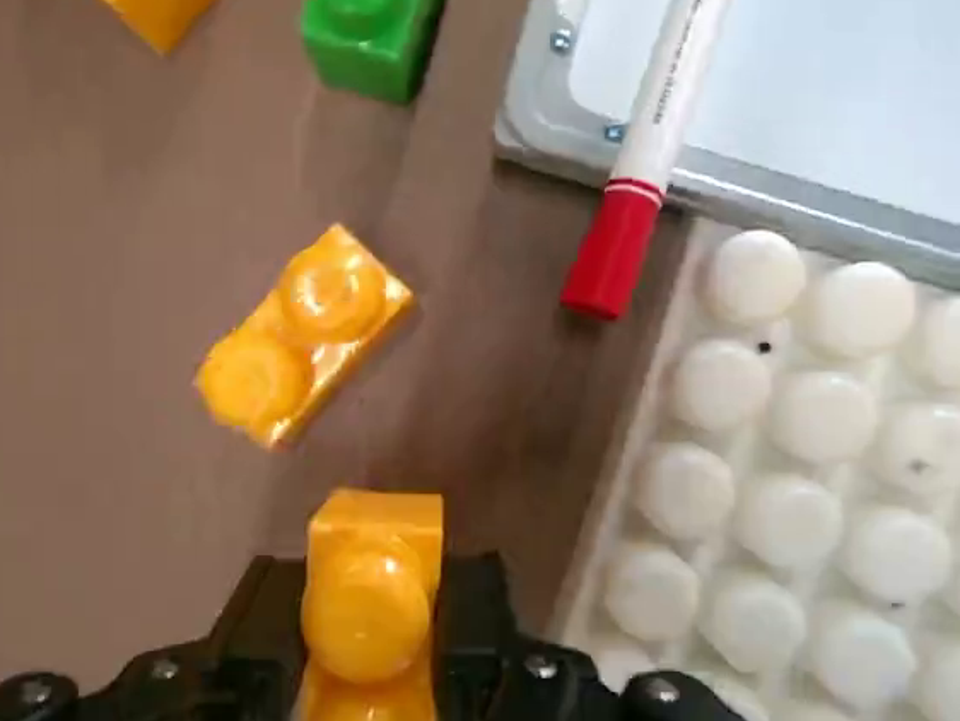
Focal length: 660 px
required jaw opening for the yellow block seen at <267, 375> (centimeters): 3.1
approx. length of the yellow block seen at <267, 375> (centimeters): 5.9
